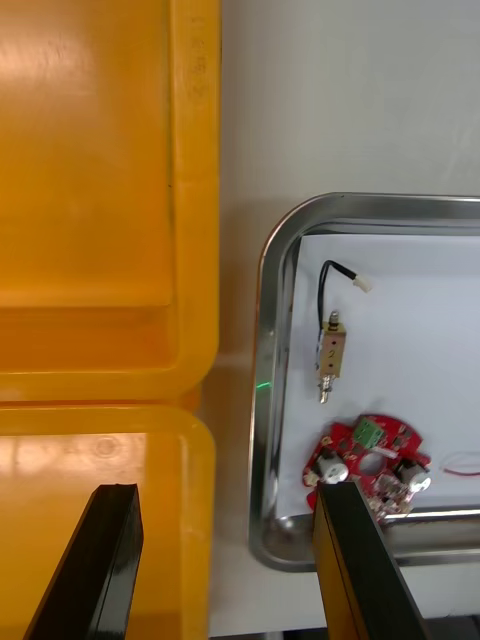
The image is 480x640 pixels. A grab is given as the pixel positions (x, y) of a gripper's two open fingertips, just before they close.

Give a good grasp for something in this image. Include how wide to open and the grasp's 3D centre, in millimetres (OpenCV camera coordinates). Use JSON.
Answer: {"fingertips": [[298, 342], [356, 339]], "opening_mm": 36, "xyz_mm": [59, 19, 240]}

